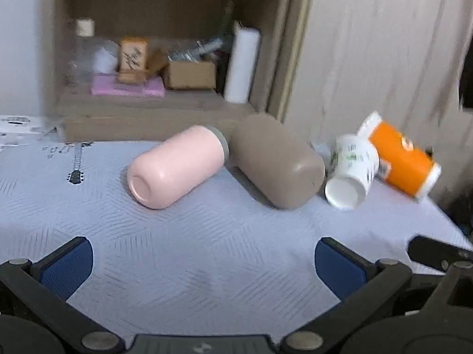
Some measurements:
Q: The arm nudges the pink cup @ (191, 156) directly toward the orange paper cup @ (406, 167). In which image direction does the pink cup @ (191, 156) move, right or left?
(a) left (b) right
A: b
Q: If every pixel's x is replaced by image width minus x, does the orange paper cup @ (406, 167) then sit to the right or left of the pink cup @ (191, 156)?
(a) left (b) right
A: a
